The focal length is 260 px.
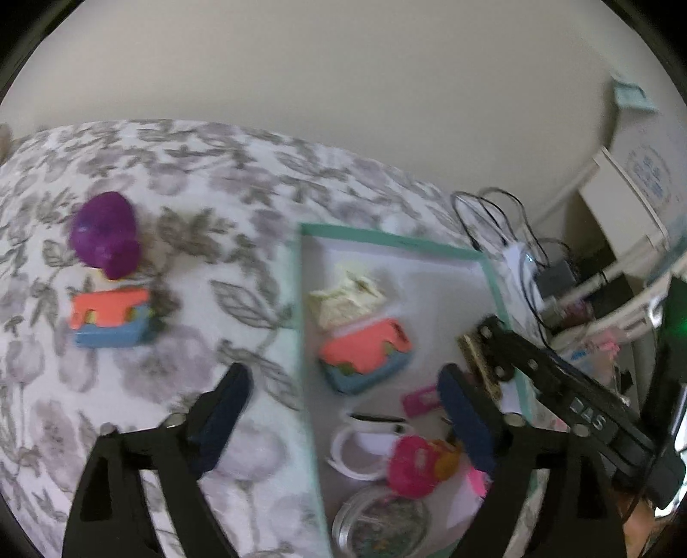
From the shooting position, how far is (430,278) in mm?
270

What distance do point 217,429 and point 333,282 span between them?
0.166 m

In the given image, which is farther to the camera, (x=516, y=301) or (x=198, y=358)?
(x=516, y=301)

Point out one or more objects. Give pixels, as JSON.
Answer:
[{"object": "purple toy", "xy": [104, 234]}]

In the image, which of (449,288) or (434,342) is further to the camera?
(449,288)

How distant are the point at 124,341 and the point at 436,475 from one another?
21.3cm

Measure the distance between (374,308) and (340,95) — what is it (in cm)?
29.3

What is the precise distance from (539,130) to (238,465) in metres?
0.583

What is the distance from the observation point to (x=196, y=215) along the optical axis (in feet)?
0.681

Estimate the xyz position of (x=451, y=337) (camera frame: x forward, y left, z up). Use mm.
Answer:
(246, -108, -42)

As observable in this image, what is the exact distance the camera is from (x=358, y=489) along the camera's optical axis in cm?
15.4

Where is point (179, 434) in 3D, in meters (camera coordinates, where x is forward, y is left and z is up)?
(0.061, 0.049, -0.042)

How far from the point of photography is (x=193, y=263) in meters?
0.189

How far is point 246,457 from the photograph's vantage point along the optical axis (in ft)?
0.471

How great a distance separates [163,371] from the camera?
0.483 feet

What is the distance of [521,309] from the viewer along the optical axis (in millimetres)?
325

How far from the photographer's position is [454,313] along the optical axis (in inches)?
10.32

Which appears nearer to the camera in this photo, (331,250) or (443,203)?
(331,250)
